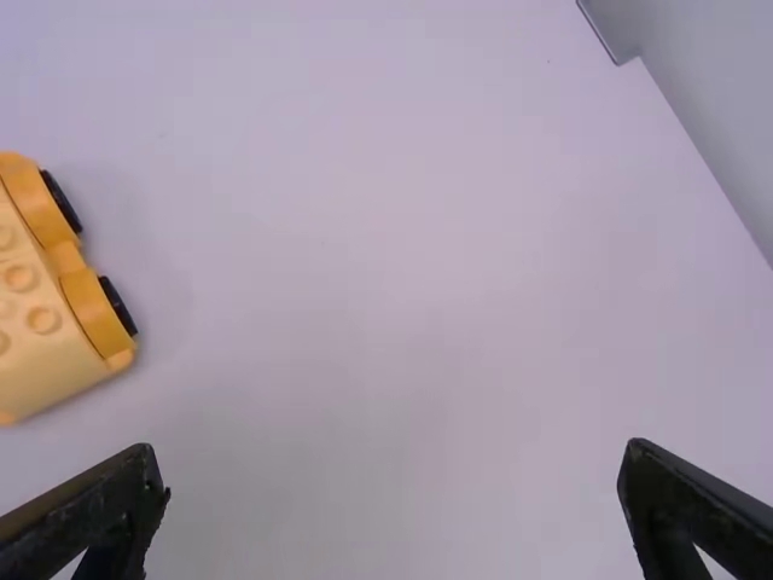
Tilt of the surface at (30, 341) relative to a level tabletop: 11°
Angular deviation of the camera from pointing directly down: 25°
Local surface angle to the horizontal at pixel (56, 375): 45°
